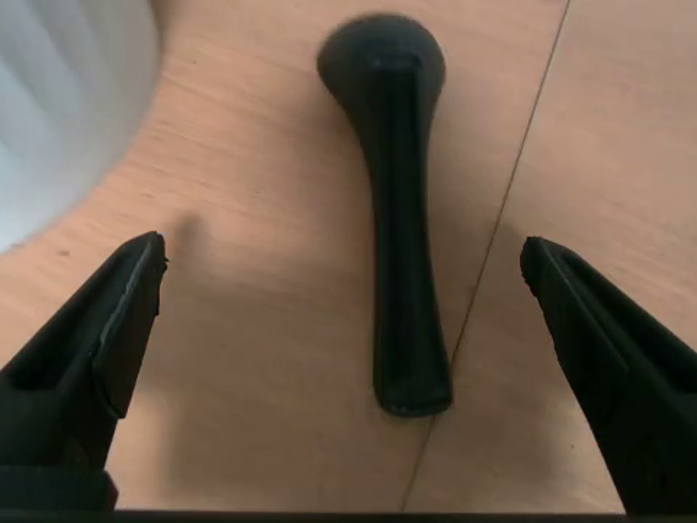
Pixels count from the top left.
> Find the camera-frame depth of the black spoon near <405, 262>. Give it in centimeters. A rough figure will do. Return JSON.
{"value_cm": 16}
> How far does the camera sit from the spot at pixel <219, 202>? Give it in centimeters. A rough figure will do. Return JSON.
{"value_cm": 17}
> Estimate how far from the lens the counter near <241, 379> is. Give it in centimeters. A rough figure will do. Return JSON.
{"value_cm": 15}
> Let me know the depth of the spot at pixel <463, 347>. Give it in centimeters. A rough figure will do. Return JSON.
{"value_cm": 17}
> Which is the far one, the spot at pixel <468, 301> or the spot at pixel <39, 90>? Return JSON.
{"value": "spot at pixel <468, 301>"}
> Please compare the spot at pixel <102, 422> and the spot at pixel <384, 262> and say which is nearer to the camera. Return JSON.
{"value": "spot at pixel <102, 422>"}
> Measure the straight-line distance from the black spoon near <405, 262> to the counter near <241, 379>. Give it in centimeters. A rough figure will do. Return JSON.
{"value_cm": 7}
